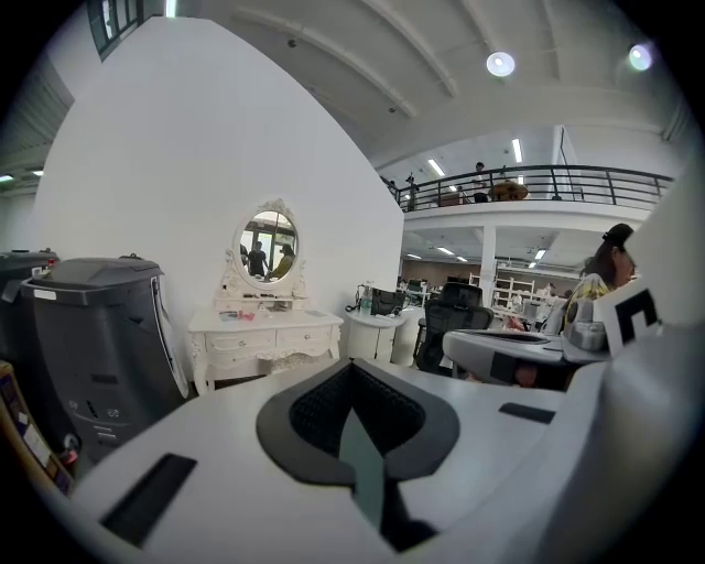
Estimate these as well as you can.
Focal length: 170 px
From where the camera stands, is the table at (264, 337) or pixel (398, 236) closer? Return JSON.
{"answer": "table at (264, 337)"}
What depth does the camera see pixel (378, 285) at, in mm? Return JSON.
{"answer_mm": 2059}
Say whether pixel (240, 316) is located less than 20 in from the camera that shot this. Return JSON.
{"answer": false}
